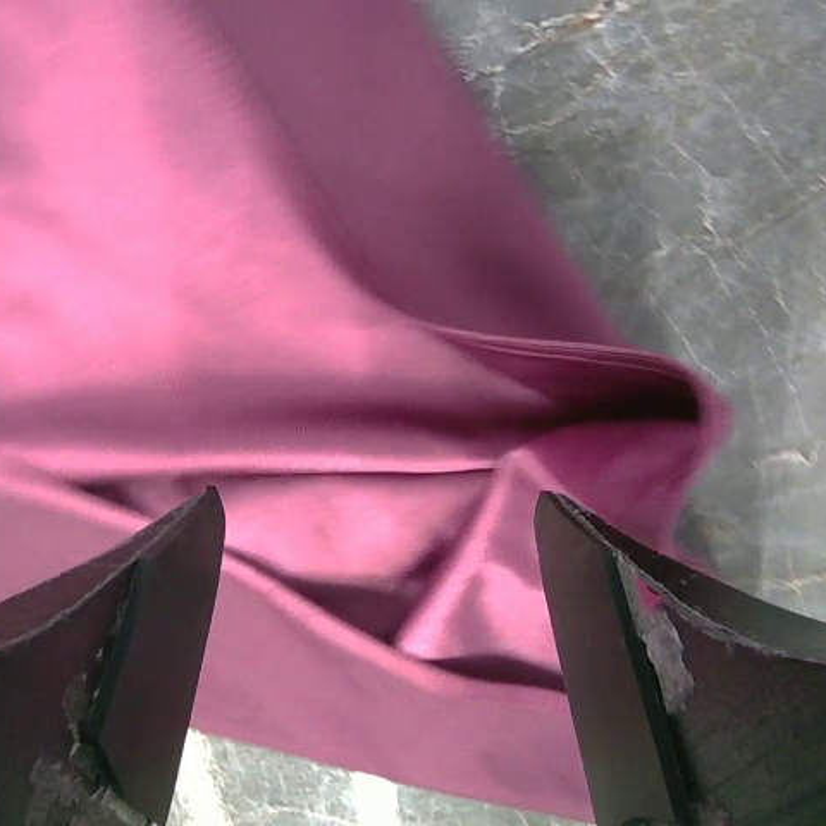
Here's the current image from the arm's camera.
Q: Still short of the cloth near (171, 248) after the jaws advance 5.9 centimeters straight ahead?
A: Yes
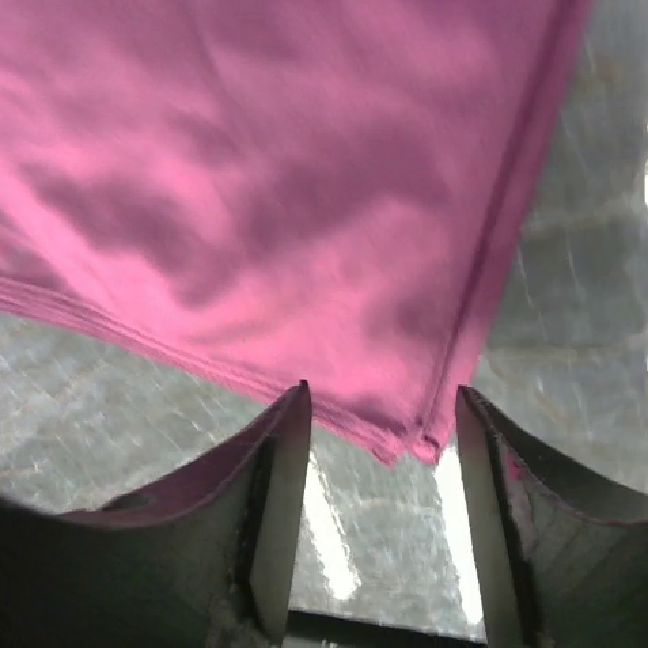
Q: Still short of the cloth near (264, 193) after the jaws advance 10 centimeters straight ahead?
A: No
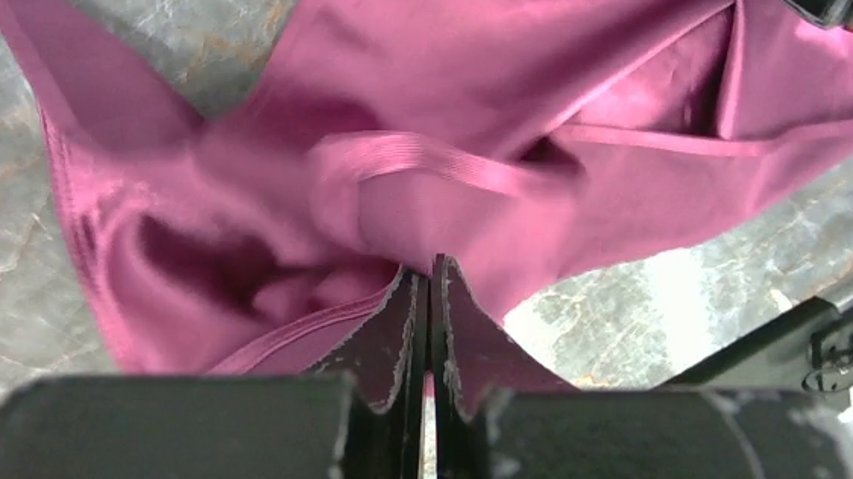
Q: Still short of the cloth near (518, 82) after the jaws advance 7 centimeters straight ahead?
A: Yes
